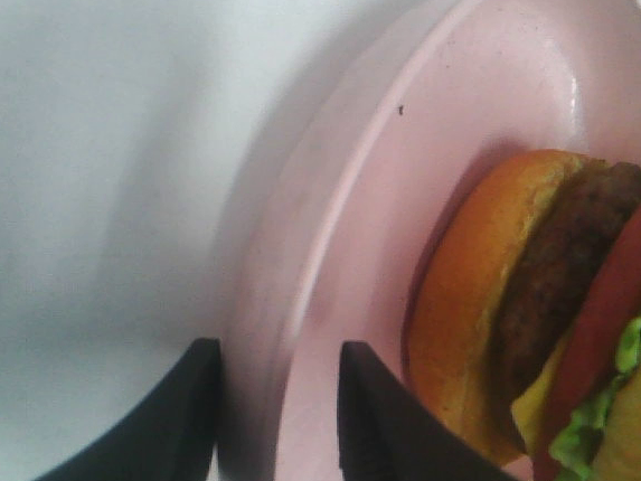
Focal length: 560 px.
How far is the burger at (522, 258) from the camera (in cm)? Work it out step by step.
True span ≈ 8.1 cm
Opposite edges: (522, 153), (522, 453)
Span in the image = 453 - 153 = 300 px
Depth = focal length * true span / span in the image = 560 * 8.1 / 300 = 15.1 cm
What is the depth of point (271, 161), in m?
0.129
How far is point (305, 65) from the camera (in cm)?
12.9
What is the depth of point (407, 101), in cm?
14.4
